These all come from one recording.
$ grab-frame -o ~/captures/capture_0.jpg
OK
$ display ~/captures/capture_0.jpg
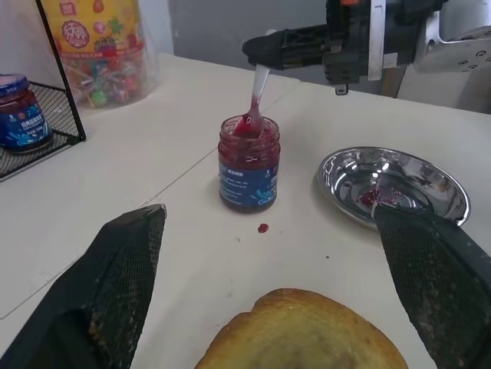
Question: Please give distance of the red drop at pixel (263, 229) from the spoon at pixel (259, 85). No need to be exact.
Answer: 133 mm

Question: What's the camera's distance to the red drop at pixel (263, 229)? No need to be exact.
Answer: 284 mm

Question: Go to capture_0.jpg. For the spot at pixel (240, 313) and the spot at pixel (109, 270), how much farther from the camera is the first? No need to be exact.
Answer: 136 mm

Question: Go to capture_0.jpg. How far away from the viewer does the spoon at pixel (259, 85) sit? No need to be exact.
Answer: 280 mm

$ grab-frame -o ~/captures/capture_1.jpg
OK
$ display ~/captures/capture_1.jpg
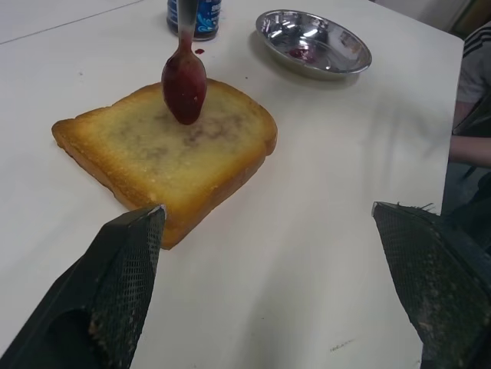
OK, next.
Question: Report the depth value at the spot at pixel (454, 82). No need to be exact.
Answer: 431 mm

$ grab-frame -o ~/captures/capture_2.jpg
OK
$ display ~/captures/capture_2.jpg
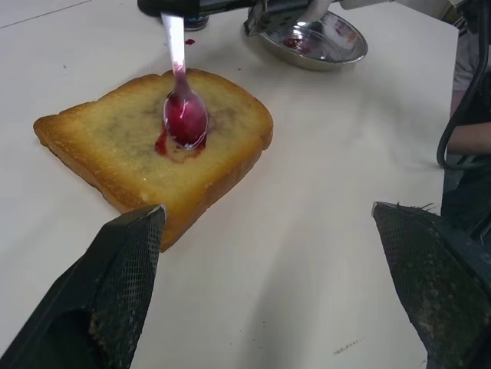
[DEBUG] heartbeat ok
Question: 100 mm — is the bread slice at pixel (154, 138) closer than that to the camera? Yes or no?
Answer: no

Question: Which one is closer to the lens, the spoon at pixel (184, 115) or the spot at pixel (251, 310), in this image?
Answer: the spot at pixel (251, 310)

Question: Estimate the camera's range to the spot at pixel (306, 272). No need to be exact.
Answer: 179 mm

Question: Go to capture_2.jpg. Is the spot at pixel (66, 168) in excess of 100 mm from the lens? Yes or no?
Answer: yes

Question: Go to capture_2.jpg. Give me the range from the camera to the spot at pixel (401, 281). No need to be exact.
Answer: 85 mm

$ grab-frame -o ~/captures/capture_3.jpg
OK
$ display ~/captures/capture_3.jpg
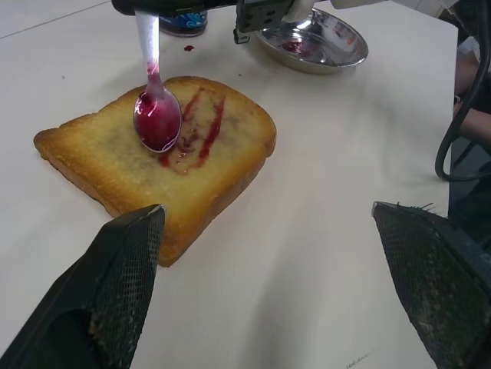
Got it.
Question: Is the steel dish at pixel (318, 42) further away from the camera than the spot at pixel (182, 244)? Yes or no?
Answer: yes

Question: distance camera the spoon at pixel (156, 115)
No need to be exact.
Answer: 169 mm

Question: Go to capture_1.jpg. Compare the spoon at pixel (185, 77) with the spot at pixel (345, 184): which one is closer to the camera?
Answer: the spoon at pixel (185, 77)

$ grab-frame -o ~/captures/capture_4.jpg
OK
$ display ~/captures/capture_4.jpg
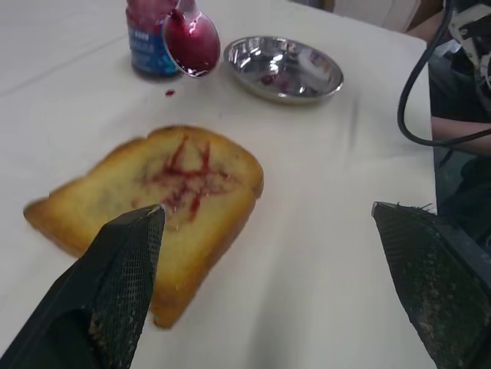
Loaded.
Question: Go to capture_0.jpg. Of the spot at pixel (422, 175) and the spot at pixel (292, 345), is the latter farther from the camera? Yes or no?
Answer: no

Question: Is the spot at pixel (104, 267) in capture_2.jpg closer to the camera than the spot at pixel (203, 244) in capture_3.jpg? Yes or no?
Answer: yes

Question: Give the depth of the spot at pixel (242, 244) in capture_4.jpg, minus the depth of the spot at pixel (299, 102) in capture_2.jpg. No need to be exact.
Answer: -82 mm

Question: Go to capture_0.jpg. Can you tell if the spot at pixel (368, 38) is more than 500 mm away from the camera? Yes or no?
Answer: no

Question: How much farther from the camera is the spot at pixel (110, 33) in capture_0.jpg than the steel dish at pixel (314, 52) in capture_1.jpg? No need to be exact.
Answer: 81 mm

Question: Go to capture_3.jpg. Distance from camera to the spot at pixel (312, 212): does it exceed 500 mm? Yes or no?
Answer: no

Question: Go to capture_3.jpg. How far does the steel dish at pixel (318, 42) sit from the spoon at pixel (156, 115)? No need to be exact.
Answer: 282 mm

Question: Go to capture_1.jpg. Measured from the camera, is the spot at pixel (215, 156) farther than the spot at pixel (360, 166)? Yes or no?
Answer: no

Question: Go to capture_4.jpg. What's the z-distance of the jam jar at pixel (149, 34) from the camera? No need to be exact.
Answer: 294 mm

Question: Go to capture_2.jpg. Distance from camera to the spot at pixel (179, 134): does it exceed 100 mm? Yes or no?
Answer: yes

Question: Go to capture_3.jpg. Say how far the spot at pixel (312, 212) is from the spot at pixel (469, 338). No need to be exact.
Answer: 149 mm

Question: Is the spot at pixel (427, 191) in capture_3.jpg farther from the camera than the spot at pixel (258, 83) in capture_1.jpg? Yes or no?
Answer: no

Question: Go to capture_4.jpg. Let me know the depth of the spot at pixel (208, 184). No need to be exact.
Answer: 211 mm

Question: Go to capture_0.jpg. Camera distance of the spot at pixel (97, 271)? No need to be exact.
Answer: 61 mm

